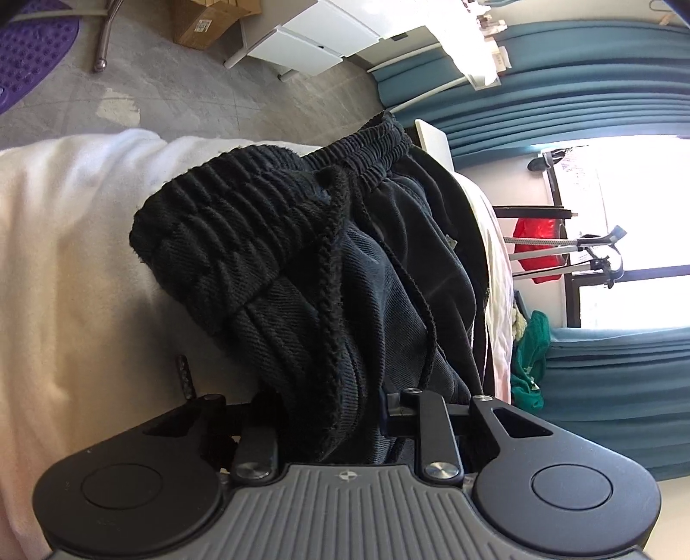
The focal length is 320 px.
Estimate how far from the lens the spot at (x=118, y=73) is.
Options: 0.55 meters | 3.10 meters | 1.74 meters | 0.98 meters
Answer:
0.55 meters
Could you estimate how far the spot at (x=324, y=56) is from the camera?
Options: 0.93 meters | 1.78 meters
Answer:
0.93 meters
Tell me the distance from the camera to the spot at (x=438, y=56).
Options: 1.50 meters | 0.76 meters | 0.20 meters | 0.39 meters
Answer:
1.50 meters
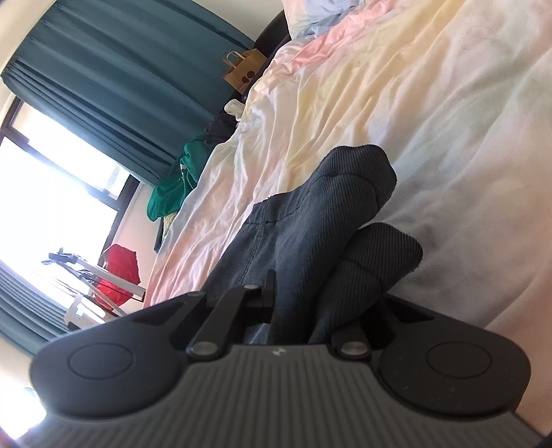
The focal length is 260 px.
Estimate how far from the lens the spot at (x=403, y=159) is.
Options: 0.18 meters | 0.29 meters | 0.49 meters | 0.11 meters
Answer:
0.18 meters
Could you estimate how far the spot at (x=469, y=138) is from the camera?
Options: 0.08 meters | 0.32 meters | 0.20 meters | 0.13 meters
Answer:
0.13 meters
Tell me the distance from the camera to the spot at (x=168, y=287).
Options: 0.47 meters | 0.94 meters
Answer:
0.47 meters
